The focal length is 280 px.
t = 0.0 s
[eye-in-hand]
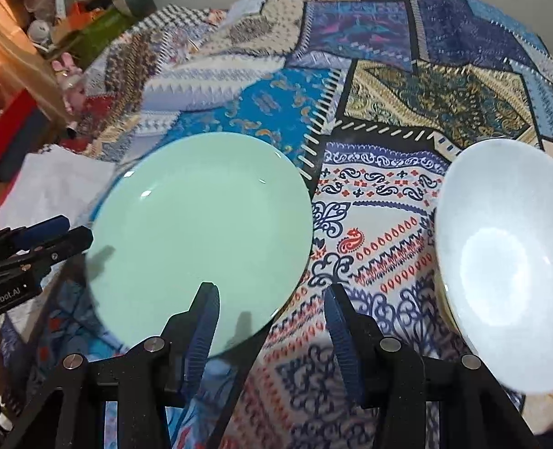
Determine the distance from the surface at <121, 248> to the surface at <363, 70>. around 295 millimetres
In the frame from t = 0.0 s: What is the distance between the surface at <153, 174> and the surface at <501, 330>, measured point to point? around 291 millimetres
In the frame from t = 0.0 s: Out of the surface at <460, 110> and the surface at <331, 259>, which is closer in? the surface at <331, 259>
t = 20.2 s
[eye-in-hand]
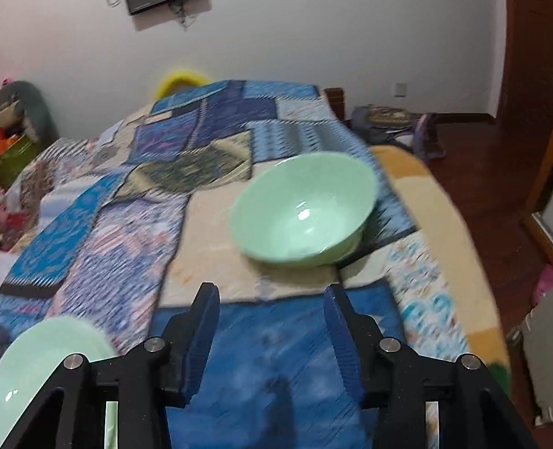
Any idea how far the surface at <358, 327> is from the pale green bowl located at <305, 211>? around 238 millimetres
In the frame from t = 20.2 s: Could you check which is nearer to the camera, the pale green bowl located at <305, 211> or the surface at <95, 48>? the pale green bowl located at <305, 211>
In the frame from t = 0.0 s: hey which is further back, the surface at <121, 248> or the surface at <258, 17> the surface at <258, 17>
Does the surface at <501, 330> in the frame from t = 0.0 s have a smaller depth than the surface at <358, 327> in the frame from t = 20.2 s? no
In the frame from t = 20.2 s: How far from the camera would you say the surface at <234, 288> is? around 254 millimetres
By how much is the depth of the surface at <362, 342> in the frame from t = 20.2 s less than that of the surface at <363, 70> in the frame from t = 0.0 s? 182 millimetres
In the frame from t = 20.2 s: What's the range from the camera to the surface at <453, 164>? around 1312 millimetres
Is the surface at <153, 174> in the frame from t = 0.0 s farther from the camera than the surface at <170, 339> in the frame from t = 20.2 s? yes
